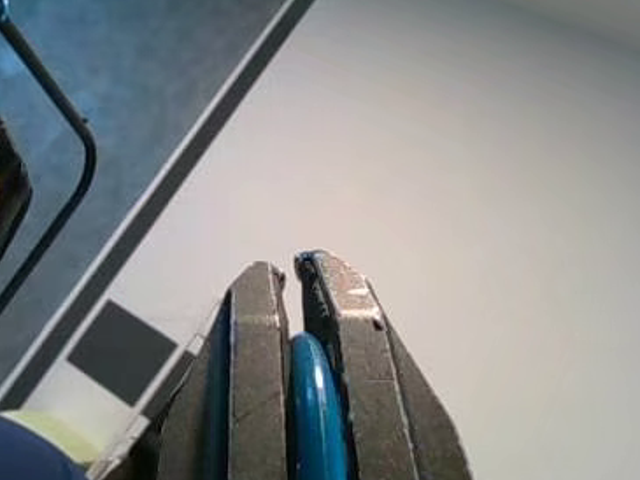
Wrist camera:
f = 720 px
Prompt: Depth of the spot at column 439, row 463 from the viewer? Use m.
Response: roughly 0.074 m

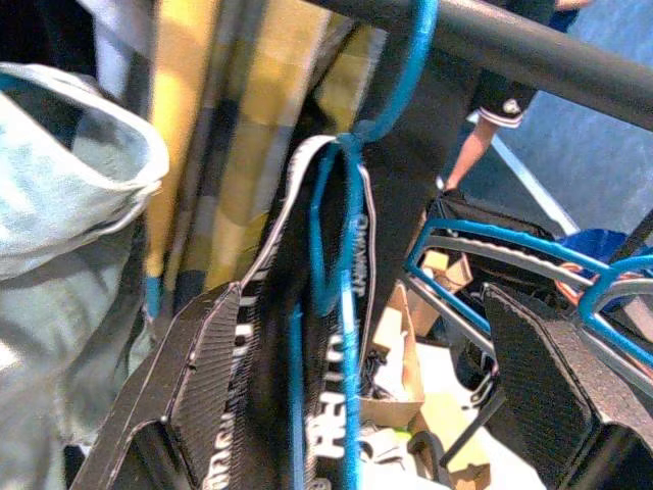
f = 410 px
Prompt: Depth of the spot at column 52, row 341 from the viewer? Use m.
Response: roughly 0.231 m

